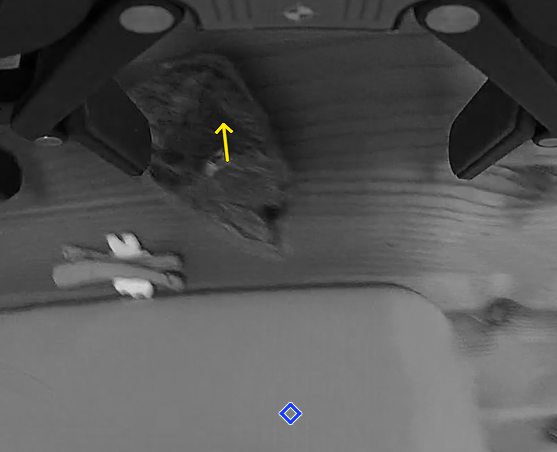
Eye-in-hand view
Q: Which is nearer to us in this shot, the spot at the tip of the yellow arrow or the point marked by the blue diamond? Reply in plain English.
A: Should be the point marked by the blue diamond.
